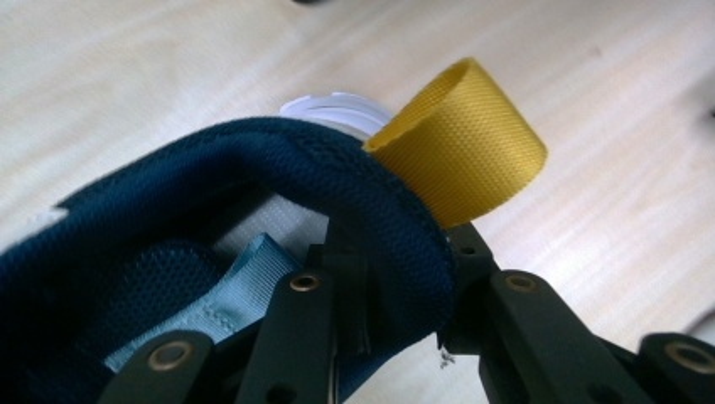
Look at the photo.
the surface at (204, 41) vs the surface at (597, 61) nearer camera: The surface at (204, 41)
estimated depth of the surface at (152, 367): 0.053 metres
distance camera to the surface at (435, 56): 0.167 metres
range to the surface at (591, 384): 0.050 metres
